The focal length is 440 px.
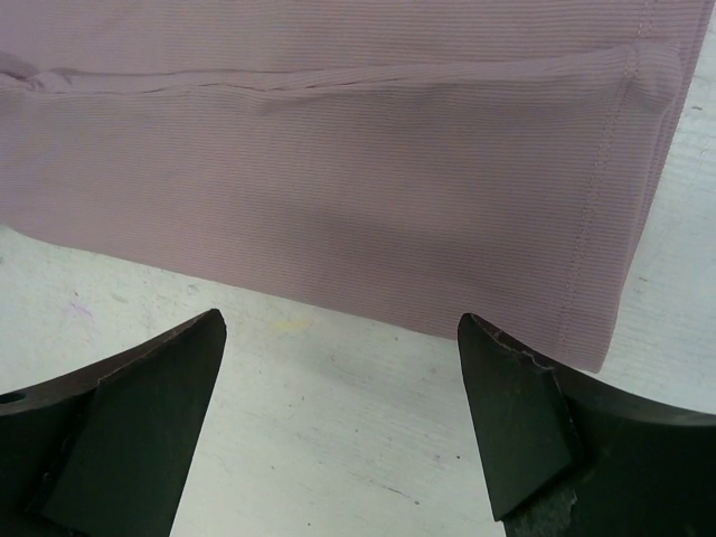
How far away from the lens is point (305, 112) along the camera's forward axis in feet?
0.65

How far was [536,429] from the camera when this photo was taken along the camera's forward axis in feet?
0.28

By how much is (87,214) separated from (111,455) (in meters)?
0.22

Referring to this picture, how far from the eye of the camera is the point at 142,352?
0.10 m

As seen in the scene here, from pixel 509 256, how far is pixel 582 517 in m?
0.13

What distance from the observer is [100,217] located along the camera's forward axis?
257mm

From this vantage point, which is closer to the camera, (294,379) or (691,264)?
(691,264)

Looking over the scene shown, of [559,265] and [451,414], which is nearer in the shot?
[559,265]

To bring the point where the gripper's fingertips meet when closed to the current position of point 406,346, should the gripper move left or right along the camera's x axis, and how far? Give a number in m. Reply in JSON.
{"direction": "right", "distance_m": 0.030}

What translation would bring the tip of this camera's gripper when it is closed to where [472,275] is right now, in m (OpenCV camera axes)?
(0.057, -0.016, 0.046)

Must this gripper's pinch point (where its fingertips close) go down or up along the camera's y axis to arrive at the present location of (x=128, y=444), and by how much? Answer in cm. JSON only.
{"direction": "down", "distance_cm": 1.8}

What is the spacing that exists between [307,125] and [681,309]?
0.17 m

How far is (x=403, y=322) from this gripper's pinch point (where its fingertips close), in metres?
0.07

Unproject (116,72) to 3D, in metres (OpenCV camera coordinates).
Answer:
(-0.126, -0.106, 0.226)

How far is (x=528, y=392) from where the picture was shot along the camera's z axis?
9.0 centimetres

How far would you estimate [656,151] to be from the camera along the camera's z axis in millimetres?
160

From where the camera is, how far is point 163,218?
9.56 inches

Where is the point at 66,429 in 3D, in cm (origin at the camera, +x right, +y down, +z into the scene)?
(-4.7, 2.5, 7.0)

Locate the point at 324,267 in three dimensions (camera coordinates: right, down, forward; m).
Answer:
(-0.017, -0.004, 0.219)

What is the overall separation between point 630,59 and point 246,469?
29.1cm

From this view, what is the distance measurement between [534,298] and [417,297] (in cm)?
5.1

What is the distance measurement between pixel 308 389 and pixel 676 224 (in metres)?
0.19

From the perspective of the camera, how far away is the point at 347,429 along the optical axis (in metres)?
0.24

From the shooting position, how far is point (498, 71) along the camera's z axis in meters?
0.17

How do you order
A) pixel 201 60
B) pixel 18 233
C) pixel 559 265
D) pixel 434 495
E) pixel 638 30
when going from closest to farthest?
pixel 638 30 → pixel 559 265 → pixel 201 60 → pixel 434 495 → pixel 18 233

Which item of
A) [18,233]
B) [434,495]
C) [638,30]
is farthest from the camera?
[18,233]
